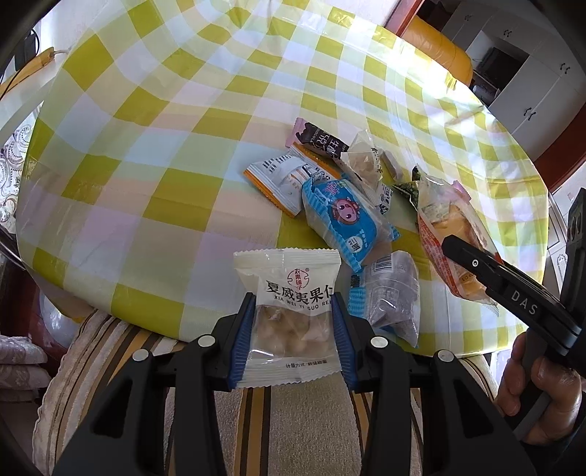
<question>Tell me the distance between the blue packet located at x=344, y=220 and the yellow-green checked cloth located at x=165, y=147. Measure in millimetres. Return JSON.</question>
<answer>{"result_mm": 186}</answer>
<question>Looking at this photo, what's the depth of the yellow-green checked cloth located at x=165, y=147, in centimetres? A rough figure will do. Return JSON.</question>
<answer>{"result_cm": 19}</answer>
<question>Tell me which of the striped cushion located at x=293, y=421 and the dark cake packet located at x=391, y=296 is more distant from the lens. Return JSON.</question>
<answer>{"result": "dark cake packet"}</answer>
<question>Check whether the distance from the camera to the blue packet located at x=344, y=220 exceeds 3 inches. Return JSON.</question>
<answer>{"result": true}</answer>
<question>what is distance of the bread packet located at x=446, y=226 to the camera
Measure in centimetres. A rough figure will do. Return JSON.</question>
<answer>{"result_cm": 16}</answer>
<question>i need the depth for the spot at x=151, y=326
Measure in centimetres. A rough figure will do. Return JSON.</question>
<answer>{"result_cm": 13}</answer>
